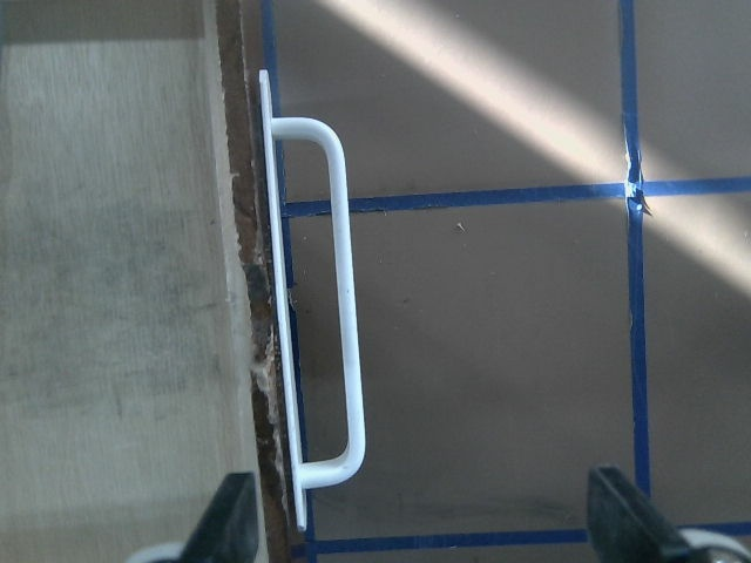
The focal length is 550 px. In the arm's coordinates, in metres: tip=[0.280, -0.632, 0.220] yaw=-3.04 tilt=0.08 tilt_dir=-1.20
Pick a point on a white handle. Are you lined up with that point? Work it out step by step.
White handle: pixel (313, 474)
Where the gripper would land: (405, 358)
Gap right in the picture ~ -0.044 m
Gap up in the picture ~ -0.030 m
Picture right, in the arm's axes = (cos(yaw), sin(yaw)) = (cos(-3.04), sin(-3.04)) = (-0.995, -0.101)
Picture up, in the arm's axes = (-sin(yaw), cos(yaw)) = (0.101, -0.995)
Move = gap right * picture right + gap up * picture up = -0.044 * (-0.995, -0.101) + (-0.030) * (0.101, -0.995) = (0.041, 0.034) m
New position = tip + move = (0.280, -0.632) + (0.041, 0.034) = (0.321, -0.598) m
Length of the move = sqrt(0.041**2 + 0.034**2) = 0.053 m
Lined up (within 0.02 m)? 0.053 >= 0.02, so no
